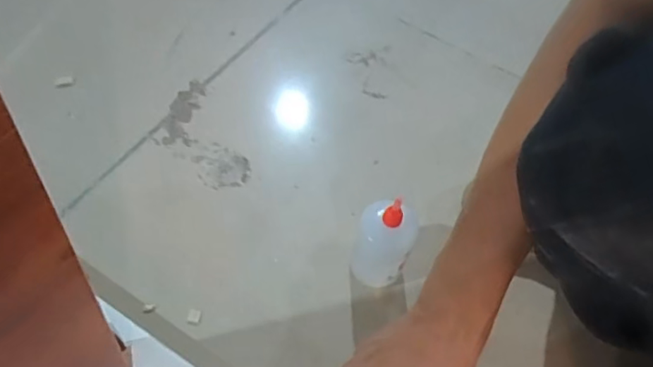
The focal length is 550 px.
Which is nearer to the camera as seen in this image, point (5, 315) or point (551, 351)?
point (5, 315)

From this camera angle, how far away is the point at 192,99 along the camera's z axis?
0.67 metres

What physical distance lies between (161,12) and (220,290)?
1.334 ft

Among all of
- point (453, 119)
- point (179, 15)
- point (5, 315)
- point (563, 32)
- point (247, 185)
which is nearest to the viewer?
point (5, 315)

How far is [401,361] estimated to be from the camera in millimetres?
365

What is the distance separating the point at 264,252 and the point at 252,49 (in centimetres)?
28.0

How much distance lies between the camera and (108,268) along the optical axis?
0.53 meters

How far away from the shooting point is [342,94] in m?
0.68

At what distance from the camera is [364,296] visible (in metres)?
0.54

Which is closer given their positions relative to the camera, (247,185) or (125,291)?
(125,291)

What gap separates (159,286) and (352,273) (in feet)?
0.62

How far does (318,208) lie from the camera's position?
601mm

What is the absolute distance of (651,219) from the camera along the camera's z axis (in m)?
0.19

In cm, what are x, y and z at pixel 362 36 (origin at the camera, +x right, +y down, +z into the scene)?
(4.8, -19.9, 74.0)

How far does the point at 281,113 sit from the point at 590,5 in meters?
0.38

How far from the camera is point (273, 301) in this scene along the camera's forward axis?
53.7cm

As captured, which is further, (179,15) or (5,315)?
(179,15)

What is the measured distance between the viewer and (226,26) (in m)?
0.78

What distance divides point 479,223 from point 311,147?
0.981 feet

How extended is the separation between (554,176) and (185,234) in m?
0.42

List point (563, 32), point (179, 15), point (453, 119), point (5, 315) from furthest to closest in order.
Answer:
point (179, 15)
point (453, 119)
point (563, 32)
point (5, 315)

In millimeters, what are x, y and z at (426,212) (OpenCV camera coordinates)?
(111, 33, 610)

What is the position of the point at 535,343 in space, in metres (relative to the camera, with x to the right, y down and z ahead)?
(0.199, 0.152, 0.521)
